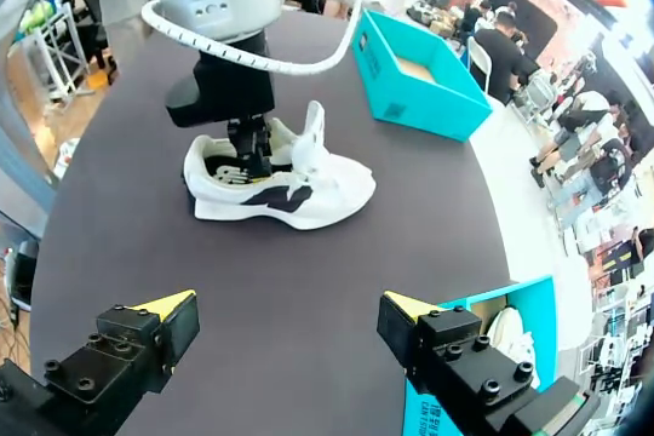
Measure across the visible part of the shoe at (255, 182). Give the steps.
Physical size ≈ 22.9 cm
Edges: (195, 201), (342, 157)
Size in the image = sqrt((342 - 195)^2 + (201 - 157)^2) = 153 px
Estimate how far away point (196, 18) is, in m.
0.136
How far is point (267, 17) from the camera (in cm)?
15.4
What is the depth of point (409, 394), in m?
0.279
